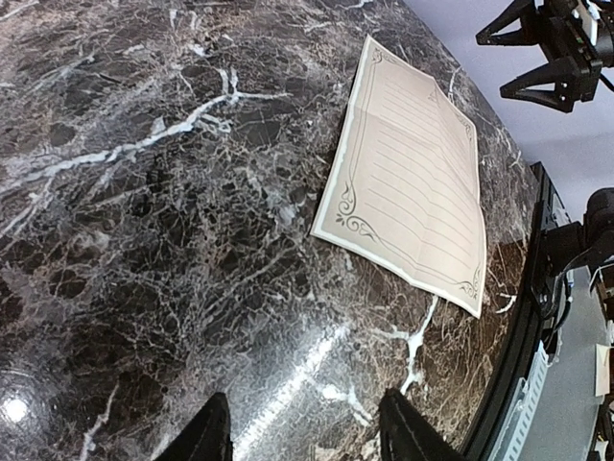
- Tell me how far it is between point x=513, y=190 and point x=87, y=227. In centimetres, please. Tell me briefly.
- Straight-line distance, point x=513, y=190 to point x=87, y=227: 47.2cm.
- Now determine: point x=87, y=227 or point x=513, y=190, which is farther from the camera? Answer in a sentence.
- For point x=87, y=227 versus point x=513, y=190, the deeper object is point x=513, y=190.
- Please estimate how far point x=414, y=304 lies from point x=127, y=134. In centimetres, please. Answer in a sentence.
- As the crow flies, point x=414, y=304 to point x=127, y=134 is 22.7cm.
